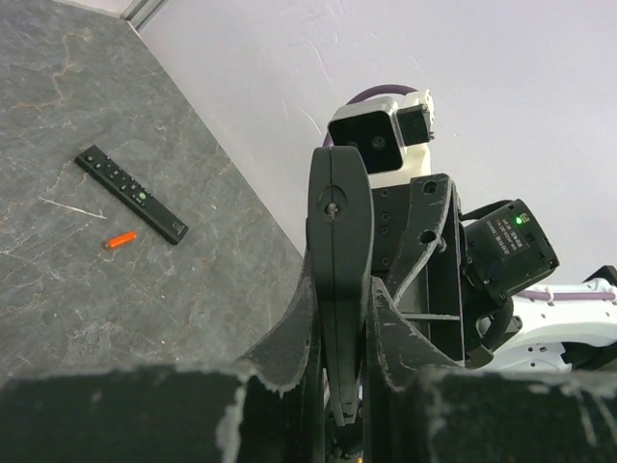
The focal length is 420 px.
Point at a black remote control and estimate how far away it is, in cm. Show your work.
Pixel: (339, 222)
Opposite edges: (314, 286), (369, 286)
Size in the image = 369 - 314 = 55 px
Real size ≈ 1.3 cm
Depth = focal length × real size / size in the image = 420 × 1.3 / 55 = 9.9 cm
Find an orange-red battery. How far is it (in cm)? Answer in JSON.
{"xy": [120, 238], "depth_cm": 46.9}
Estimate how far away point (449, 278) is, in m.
0.218
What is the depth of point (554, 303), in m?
0.403
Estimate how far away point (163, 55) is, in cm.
79.8
